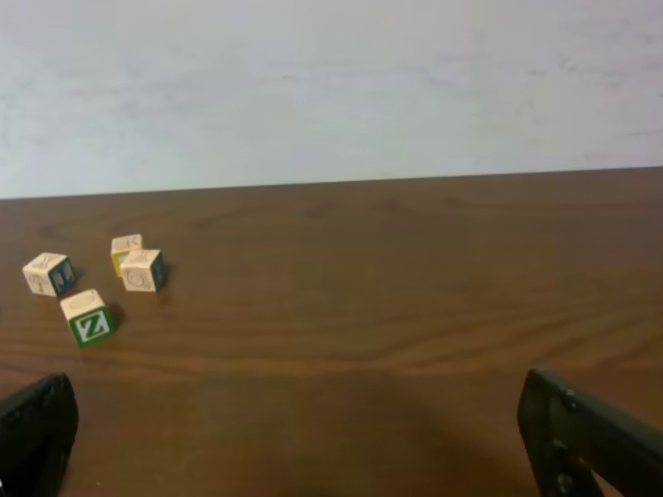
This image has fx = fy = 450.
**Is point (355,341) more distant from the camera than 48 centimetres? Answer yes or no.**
No.

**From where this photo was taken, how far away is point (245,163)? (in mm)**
592

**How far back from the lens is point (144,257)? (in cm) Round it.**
40

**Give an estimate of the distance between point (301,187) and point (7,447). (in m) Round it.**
0.56

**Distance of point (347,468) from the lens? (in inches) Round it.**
10

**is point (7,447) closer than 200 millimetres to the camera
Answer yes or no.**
Yes.

